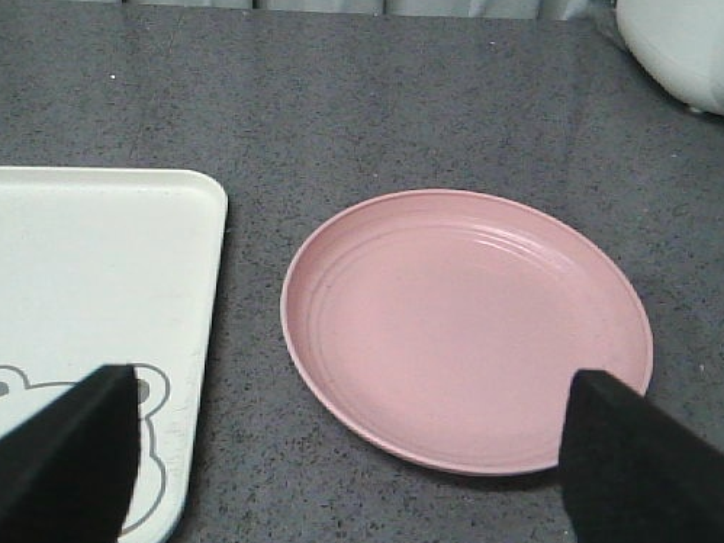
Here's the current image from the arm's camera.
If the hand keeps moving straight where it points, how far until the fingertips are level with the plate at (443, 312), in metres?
Roughly 0.271 metres ahead of the tips.
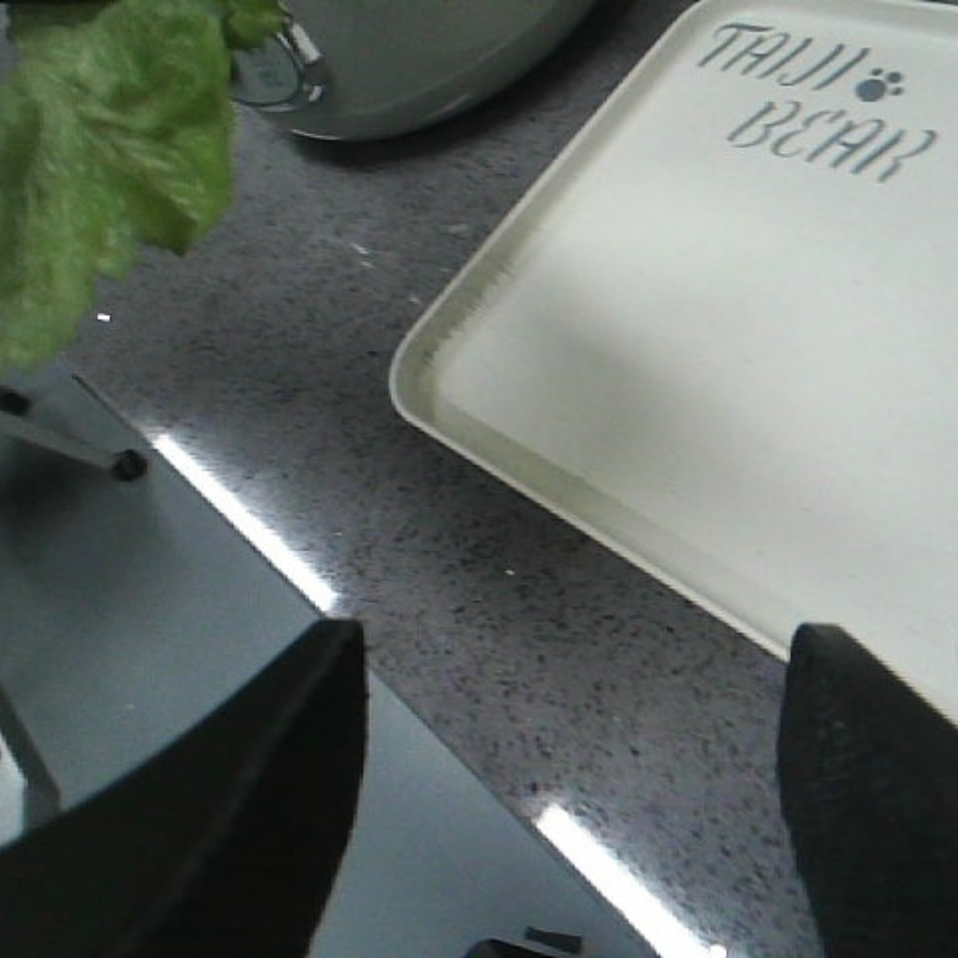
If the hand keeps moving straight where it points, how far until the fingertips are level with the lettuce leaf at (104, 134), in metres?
Roughly 0.123 metres ahead of the tips.
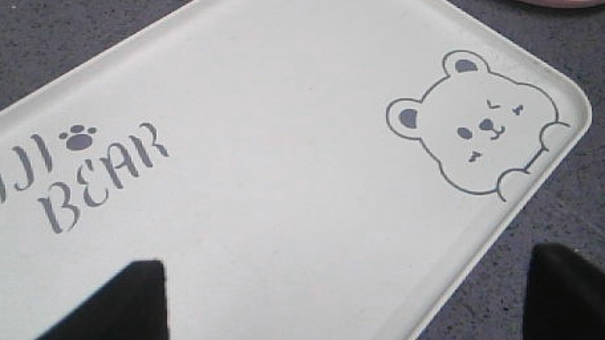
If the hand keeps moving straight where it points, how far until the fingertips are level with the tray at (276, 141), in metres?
Roughly 0.287 metres ahead of the tips.
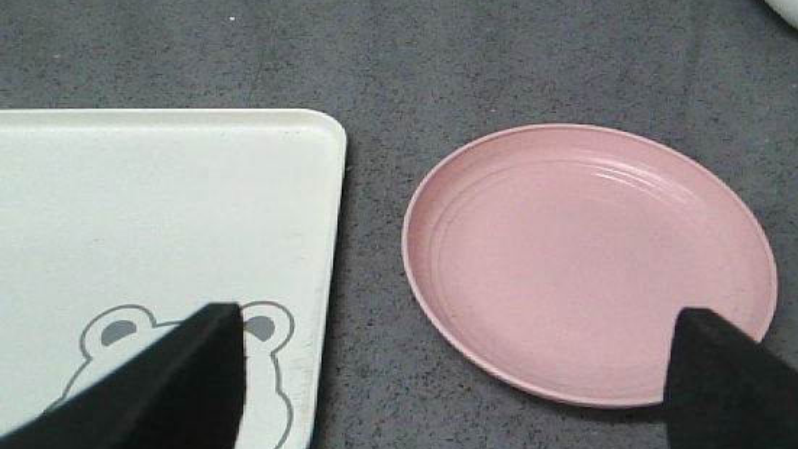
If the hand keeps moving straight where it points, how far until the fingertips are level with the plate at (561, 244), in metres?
Roughly 0.272 metres ahead of the tips.
